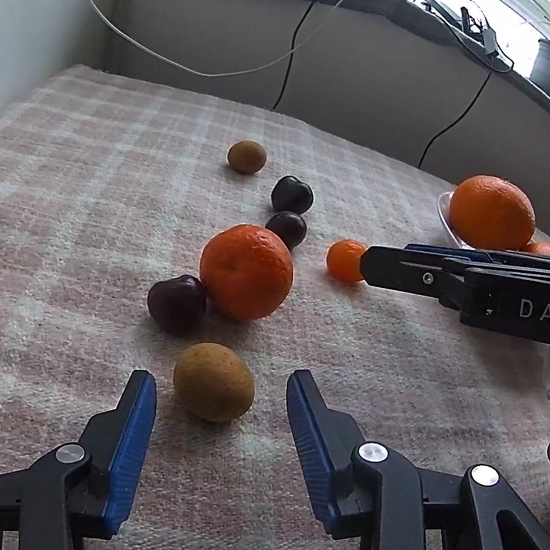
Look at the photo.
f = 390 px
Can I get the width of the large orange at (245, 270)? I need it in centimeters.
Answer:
around 3.8 cm
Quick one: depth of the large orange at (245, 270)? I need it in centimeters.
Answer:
around 15.4 cm
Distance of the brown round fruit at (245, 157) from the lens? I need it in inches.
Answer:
around 10.4 in
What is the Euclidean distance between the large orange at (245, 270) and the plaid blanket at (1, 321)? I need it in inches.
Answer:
around 4.0 in
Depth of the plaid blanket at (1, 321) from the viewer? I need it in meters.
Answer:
around 0.137 m
